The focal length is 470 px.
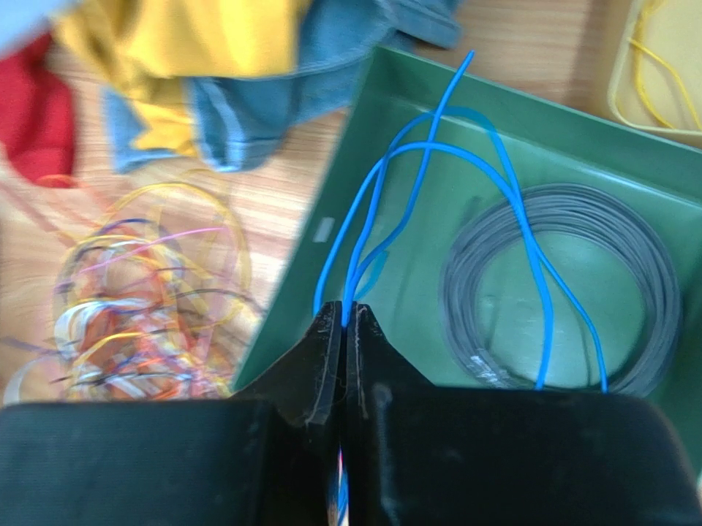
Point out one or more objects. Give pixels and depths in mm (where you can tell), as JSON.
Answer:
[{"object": "yellow cable", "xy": [640, 84]}, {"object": "grey coil", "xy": [639, 263], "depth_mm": 244}, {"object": "blue cable", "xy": [406, 176]}]

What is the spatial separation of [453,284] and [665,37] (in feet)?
0.565

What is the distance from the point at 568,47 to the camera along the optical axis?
0.858 ft

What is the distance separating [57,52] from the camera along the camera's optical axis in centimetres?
33.6

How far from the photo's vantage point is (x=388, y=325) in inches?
10.90

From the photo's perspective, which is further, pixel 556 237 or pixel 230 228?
pixel 230 228

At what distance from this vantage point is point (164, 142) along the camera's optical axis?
277 millimetres

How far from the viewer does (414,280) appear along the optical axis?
0.275 meters

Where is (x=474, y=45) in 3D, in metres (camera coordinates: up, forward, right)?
(0.126, 0.272, 0.071)

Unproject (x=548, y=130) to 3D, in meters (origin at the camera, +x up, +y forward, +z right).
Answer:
(0.066, 0.234, 0.098)

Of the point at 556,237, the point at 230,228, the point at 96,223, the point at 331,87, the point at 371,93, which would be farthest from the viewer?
the point at 96,223

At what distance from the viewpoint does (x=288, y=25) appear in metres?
0.189

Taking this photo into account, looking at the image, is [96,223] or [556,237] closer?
[556,237]

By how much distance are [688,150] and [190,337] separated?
26.3 cm

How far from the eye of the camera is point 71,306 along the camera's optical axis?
1.045ft

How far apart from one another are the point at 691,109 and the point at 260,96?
0.734 ft

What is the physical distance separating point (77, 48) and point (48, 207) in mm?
183

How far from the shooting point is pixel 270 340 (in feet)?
0.793
